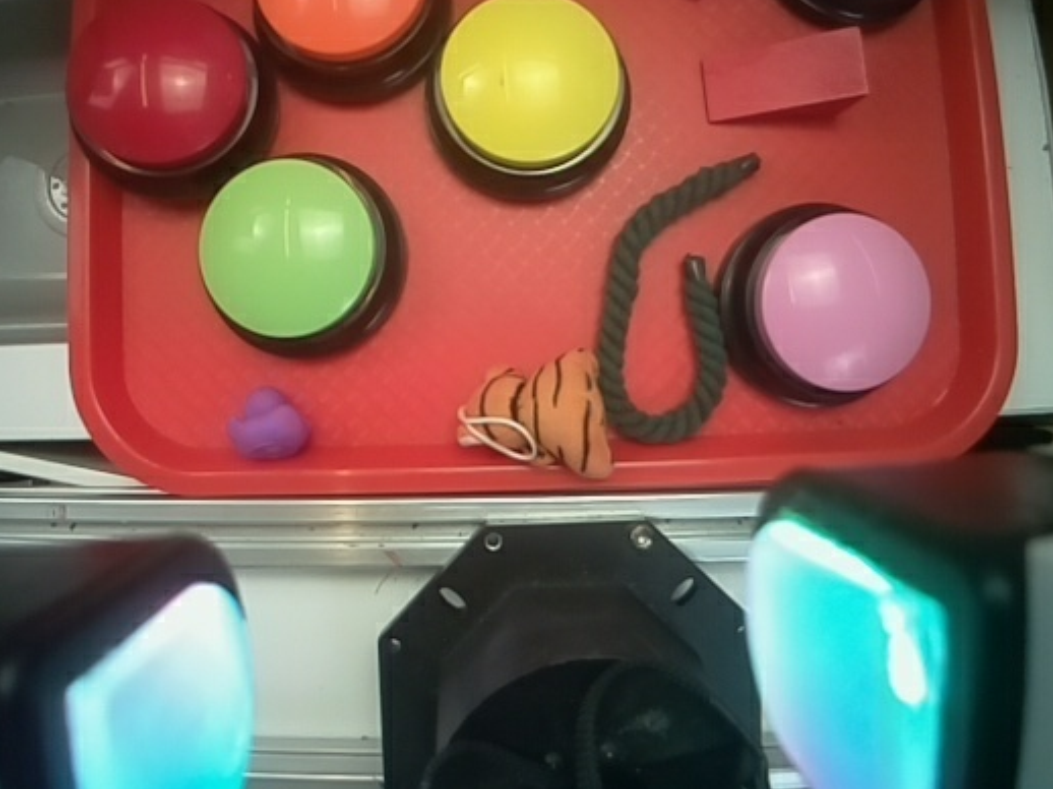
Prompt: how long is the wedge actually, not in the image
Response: 2.6 inches

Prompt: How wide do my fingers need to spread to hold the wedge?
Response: 1.1 inches

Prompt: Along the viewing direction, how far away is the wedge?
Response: 11.2 inches

